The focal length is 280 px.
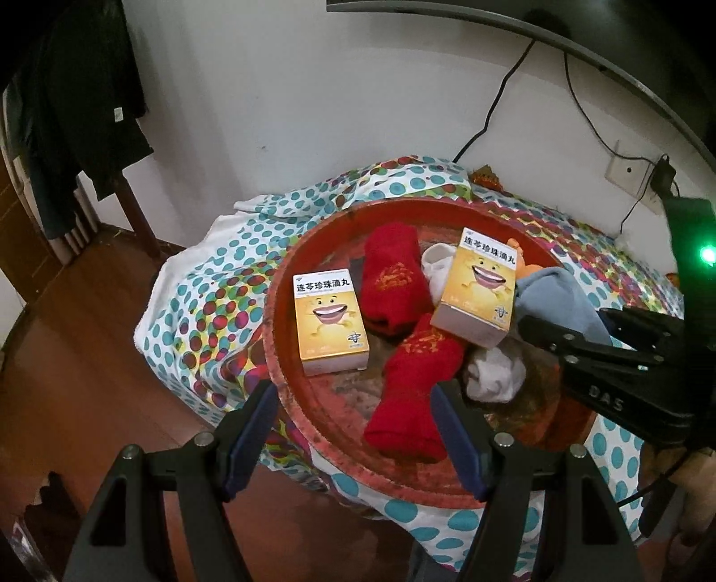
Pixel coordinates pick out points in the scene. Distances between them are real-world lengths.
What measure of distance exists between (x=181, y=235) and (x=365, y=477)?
1251 mm

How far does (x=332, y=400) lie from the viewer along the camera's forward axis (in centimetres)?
20.0

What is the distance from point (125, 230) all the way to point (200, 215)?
1106 mm

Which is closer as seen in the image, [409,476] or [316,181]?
[409,476]

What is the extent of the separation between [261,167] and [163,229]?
2.654 ft

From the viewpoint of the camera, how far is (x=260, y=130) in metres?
0.524

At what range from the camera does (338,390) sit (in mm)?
205

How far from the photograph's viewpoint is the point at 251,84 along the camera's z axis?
430 mm

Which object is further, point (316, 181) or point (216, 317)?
point (316, 181)

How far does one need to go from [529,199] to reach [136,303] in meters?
1.572

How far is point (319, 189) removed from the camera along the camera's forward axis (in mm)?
561

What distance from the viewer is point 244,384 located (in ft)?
0.694

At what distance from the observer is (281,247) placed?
1.601 feet

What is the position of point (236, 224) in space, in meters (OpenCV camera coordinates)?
(-0.272, -0.195, 0.574)

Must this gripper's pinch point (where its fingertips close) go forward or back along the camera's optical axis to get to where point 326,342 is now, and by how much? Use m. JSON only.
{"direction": "forward", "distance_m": 0.068}

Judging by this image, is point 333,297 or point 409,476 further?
point 333,297

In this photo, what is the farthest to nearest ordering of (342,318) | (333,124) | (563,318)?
(333,124), (342,318), (563,318)

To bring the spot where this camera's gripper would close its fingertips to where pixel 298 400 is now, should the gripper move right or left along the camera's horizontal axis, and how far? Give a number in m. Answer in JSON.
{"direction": "left", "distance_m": 0.036}

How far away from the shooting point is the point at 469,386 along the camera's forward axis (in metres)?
0.189

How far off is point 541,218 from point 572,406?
33.6 centimetres

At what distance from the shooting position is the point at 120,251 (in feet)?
4.353

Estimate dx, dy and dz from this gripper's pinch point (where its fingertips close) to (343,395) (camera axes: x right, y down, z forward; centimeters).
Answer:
(-0.7, 3.1, 7.3)

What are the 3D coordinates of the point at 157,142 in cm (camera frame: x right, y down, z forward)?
(-68.8, -58.3, 64.3)

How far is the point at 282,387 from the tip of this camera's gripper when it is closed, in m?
0.062

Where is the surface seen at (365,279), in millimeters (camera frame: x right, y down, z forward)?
(11, -26, 247)

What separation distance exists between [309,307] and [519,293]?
16.0cm

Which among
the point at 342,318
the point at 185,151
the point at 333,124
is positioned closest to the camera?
the point at 342,318
